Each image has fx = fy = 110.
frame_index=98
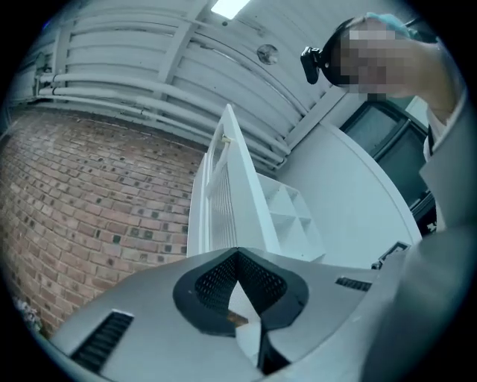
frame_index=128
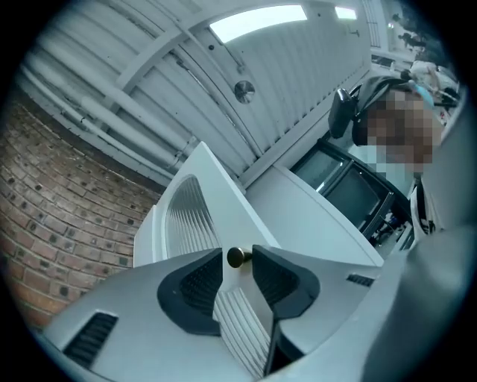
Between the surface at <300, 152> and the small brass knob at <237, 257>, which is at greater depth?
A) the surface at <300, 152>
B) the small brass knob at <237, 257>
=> A)
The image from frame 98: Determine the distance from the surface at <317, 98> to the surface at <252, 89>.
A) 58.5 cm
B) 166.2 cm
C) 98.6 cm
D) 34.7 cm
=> C)
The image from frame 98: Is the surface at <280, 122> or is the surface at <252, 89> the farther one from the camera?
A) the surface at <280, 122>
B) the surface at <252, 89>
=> A)
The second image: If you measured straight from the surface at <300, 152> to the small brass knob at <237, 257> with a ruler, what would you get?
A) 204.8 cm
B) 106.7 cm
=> A)
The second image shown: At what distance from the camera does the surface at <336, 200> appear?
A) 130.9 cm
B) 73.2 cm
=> A)
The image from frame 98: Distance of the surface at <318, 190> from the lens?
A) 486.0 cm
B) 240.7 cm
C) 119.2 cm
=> C)
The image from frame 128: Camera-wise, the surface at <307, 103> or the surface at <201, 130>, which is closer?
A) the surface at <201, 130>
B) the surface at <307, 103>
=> A)
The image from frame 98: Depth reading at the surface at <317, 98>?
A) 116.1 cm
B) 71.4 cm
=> A)
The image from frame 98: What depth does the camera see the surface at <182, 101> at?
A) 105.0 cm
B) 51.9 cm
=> A)
